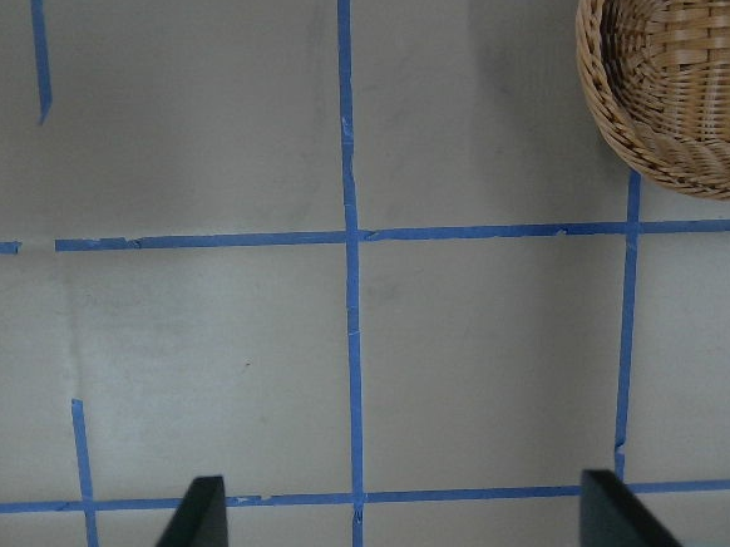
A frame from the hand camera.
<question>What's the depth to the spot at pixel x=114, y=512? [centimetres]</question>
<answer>52.7 cm</answer>
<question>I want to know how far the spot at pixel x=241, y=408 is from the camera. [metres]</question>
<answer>0.512 m</answer>
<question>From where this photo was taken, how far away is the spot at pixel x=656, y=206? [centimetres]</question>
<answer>49.0 cm</answer>
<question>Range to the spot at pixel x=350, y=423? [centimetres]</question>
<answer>51.7 cm</answer>
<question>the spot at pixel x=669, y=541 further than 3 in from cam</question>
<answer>yes</answer>
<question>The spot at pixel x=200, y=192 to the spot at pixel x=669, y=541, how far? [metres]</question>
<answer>0.432 m</answer>
